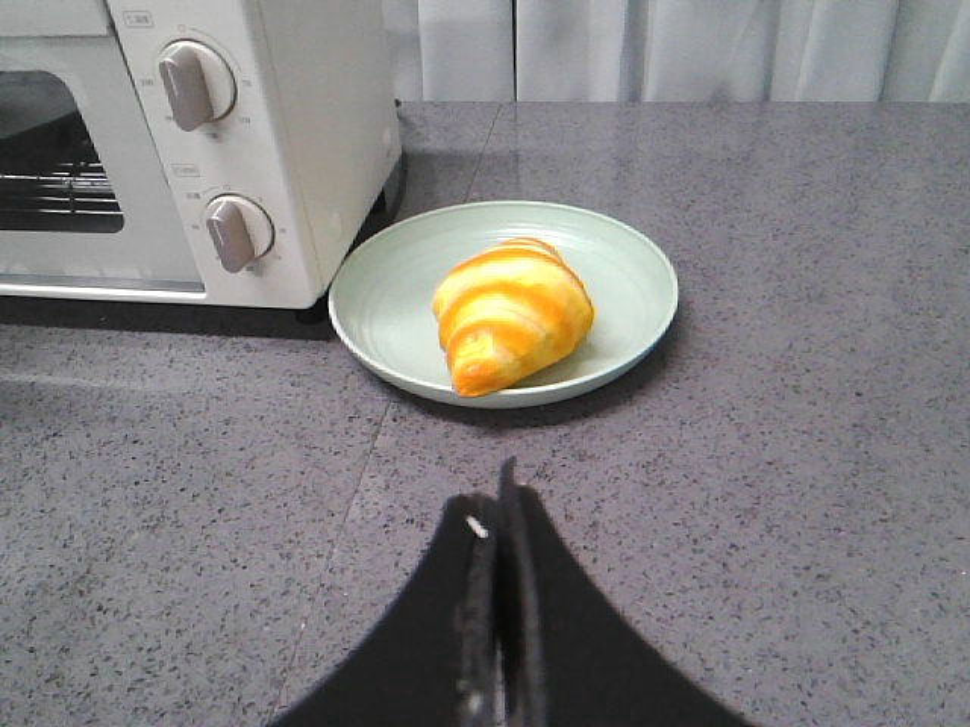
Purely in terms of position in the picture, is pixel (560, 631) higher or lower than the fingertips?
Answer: lower
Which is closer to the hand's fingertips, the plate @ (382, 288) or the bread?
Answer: the bread
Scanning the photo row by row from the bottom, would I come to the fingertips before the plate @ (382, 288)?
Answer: yes
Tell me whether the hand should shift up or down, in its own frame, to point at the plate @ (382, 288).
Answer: down
